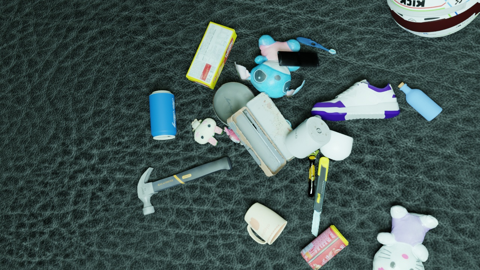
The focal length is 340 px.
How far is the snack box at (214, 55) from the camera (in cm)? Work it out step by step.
Opposite edges: (225, 26), (199, 84)
Actual span across the view: about 20.5 cm
Span in the image = sqrt((225 - 199)^2 + (84 - 26)^2) = 64 px
Depth = focal length * actual span / span in the image = 340 * 20.5 / 64 = 108.9 cm
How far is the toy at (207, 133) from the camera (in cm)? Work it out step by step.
Opposite edges: (192, 130), (223, 130)
Actual span across the view: about 9.6 cm
Span in the image = 223 - 192 = 31 px
Depth = focal length * actual span / span in the image = 340 * 9.6 / 31 = 105.3 cm
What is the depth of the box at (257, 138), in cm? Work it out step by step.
Opposite edges: (246, 103), (290, 160)
Actual span across the view: about 21.2 cm
Span in the image = sqrt((290 - 246)^2 + (160 - 103)^2) = 72 px
Depth = focal length * actual span / span in the image = 340 * 21.2 / 72 = 100.1 cm
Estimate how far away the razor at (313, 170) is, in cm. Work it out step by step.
Opposite edges: (314, 151), (309, 196)
Actual span across the view: about 13.4 cm
Span in the image = sqrt((314 - 309)^2 + (196 - 151)^2) = 45 px
Depth = focal length * actual span / span in the image = 340 * 13.4 / 45 = 101.2 cm
